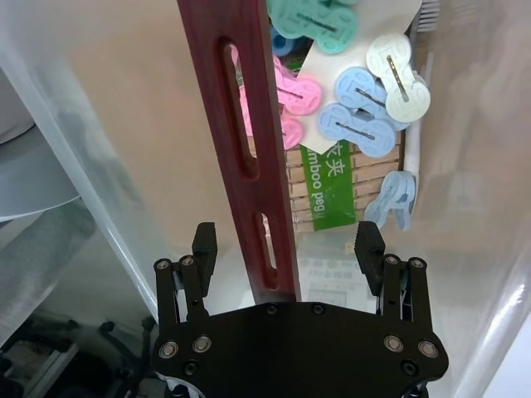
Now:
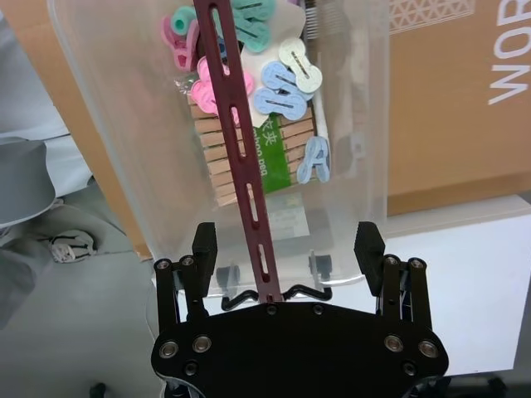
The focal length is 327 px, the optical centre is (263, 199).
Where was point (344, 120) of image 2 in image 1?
[448, 151]
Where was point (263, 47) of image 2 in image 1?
[343, 46]
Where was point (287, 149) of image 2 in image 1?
[357, 182]
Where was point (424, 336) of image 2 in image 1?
on the gripper
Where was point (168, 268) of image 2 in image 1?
on the gripper
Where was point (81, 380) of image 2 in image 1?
[136, 312]
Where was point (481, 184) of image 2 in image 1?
out of view
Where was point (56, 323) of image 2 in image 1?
[117, 262]
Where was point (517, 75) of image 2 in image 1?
out of view
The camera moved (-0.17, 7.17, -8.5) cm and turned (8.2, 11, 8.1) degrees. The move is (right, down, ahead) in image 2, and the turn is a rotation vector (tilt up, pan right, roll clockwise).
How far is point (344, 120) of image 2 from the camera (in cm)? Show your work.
In image 1: (448, 151)
Lens distortion: small
Without the rotation = (448, 151) rotated by (-8.2, -11, -8.1) degrees = (366, 181)
Parallax in y = 181 − 120 = 61 px
Pixels from centre = 181 − 199 = -18 px
Depth = (focal length × move down − pixels from centre × move ahead) / parallax = (327 × 7.17 − (-18) × (-8.5)) / 61 = (2344.59 − 153) / 61 = 2191.59 / 61 = 35.9 cm
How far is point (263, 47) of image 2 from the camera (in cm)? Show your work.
In image 1: (343, 46)
Lens distortion: small
Without the rotation = (343, 46) rotated by (-8.2, -11, -8.1) degrees = (259, 98)
Parallax in y = 98 − 47 = 51 px
Pixels from centre = 98 − 199 = -101 px
Depth = (focal length × move down − pixels from centre × move ahead) / parallax = (327 × 7.17 − (-101) × (-8.5)) / 51 = (2344.59 − 858.5) / 51 = 1486.09 / 51 = 29.1 cm
